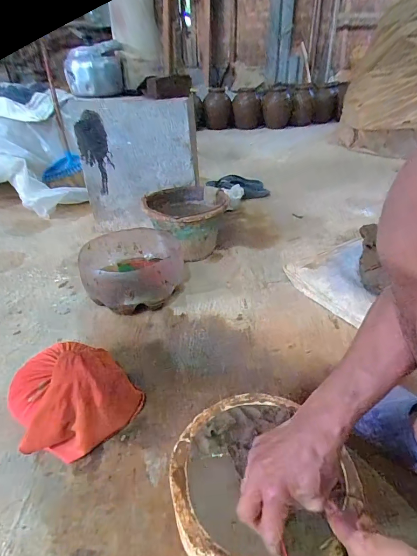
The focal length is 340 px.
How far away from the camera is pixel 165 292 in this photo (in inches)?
30.99

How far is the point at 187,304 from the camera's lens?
0.835 m

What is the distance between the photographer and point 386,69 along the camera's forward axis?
189.5cm

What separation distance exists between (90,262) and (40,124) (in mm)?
920

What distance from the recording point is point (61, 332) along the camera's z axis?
754 millimetres

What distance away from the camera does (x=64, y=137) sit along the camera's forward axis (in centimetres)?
146.1

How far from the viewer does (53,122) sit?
1461 mm

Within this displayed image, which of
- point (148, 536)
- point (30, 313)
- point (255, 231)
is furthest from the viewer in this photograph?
point (255, 231)

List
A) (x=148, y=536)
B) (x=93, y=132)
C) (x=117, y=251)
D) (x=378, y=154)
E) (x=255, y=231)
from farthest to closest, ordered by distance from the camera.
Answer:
1. (x=378, y=154)
2. (x=255, y=231)
3. (x=93, y=132)
4. (x=117, y=251)
5. (x=148, y=536)

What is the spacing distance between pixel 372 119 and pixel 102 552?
2.214 metres

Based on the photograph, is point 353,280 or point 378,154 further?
point 378,154

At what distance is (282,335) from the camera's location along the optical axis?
2.390ft

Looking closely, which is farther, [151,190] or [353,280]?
[151,190]

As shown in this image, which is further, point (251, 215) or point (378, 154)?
point (378, 154)

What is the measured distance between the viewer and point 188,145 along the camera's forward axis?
103.9 cm

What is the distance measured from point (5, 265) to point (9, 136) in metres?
0.742

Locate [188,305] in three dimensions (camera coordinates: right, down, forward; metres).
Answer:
(-0.048, 0.066, 0.831)

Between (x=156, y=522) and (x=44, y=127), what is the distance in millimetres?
1539

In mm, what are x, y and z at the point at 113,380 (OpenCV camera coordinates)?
(-154, 166, 551)

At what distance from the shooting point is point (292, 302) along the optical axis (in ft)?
2.687

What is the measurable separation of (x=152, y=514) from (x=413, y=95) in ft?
6.863

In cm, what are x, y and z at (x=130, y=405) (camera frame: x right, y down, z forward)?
(-12.6, 20.5, 54.7)

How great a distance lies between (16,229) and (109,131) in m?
0.526
